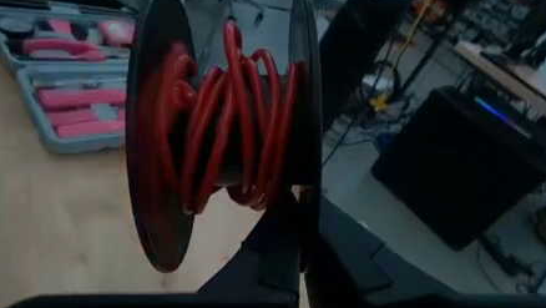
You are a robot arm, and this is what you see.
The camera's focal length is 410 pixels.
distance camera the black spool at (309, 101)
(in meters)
0.100 m
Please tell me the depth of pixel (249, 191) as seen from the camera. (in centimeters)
11.0 cm
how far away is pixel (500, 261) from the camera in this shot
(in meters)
2.158 m
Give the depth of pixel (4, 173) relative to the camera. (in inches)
13.9 in
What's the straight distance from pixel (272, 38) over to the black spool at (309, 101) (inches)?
121.6 in
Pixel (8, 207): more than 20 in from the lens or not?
No
